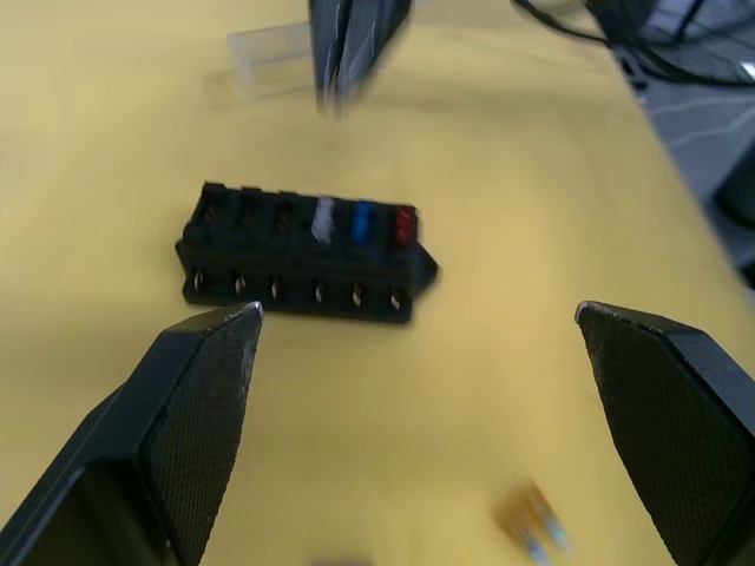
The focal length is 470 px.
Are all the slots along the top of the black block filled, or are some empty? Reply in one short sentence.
Some of the slots look empty.
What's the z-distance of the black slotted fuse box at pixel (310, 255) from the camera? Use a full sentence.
The depth of the black slotted fuse box at pixel (310, 255) is 172mm.
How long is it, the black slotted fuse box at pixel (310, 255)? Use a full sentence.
Physically, the black slotted fuse box at pixel (310, 255) is about 104mm in length.
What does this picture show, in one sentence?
A gripper's two black textured fingers reach over a yellowish tabletop that holds a black slotted block and a few blurry items, with dark cables in the background.
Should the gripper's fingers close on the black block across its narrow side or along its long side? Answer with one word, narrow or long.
Narrow
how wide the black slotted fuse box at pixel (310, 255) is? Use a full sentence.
A gripper closing on the black slotted fuse box at pixel (310, 255) needs an opening of about 47mm.
